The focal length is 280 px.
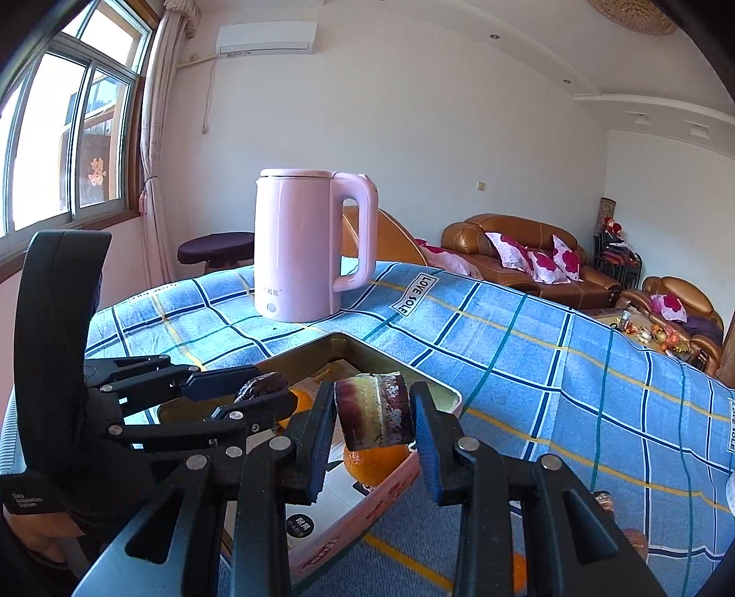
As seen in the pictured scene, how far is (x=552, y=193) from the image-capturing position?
2.640 metres

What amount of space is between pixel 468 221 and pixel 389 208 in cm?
78.8

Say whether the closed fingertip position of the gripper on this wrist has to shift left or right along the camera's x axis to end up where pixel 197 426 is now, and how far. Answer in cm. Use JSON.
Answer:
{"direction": "left", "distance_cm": 7.7}

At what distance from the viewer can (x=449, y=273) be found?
1.515 ft

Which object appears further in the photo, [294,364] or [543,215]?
[543,215]

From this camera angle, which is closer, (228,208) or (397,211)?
(228,208)

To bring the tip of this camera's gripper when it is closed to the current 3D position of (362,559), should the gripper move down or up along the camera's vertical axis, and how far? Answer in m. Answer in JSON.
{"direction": "down", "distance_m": 0.113}

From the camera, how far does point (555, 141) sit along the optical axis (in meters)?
2.368

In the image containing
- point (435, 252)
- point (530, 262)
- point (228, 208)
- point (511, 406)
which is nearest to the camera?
point (511, 406)

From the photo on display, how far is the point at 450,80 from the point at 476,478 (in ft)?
9.749

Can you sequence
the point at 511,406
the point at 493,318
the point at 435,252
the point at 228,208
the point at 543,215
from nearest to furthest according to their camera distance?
the point at 511,406 < the point at 493,318 < the point at 435,252 < the point at 228,208 < the point at 543,215

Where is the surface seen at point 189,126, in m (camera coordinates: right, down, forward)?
(-1.420, -1.495, 1.491)

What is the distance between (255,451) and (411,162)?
252.4cm

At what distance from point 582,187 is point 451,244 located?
2.457 metres

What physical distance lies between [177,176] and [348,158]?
4.631 ft

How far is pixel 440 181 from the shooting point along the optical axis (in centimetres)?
229.6

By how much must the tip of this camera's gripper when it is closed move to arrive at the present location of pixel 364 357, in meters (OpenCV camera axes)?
(-0.007, 0.005, 0.154)

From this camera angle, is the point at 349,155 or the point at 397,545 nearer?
the point at 397,545

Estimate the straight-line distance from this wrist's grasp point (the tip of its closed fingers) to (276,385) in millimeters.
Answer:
71

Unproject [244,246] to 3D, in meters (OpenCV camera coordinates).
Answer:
(-0.807, -0.448, 1.642)

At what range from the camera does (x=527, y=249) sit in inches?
87.95

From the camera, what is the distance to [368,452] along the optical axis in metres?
0.170

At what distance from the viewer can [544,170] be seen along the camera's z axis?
8.183 ft

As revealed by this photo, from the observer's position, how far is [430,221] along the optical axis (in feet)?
7.979

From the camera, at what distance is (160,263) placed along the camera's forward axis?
1.585 meters

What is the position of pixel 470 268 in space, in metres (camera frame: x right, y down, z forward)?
(0.567, -0.270, 1.526)

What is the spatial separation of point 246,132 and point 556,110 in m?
3.476
